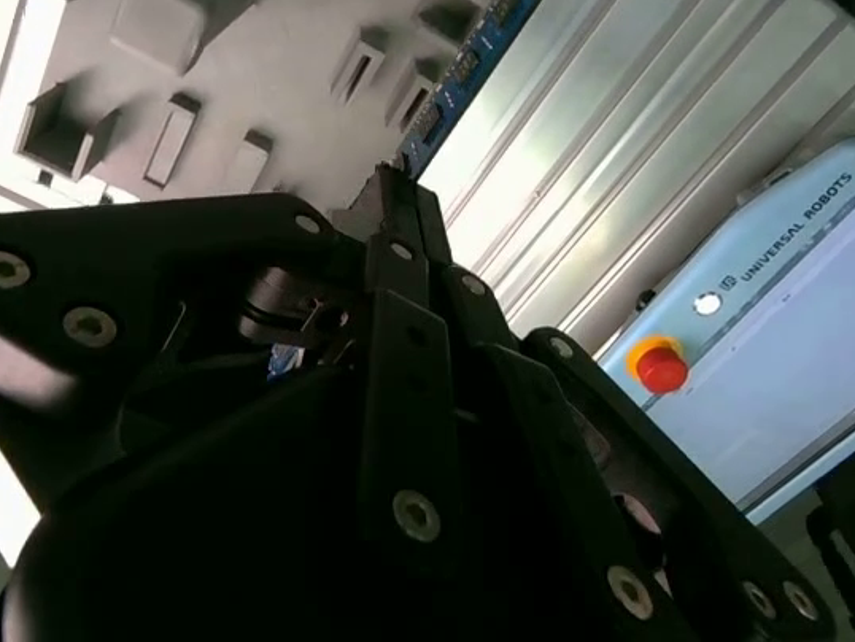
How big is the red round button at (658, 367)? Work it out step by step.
True span ~ 2.9 cm
Endpoints: (645, 354), (679, 388)
Span in pixels = sqrt((679 - 645)**2 + (388 - 354)**2) = 48 px
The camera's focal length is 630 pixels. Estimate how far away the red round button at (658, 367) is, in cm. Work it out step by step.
Depth = focal length * true span / span in pixels = 630 * 2.9 / 48 = 38.1 cm
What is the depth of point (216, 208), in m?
0.108
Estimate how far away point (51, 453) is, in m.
0.070
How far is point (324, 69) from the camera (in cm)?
35.6
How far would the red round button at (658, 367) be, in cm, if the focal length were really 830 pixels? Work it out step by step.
Depth = focal length * true span / span in pixels = 830 * 2.9 / 48 = 50.1 cm
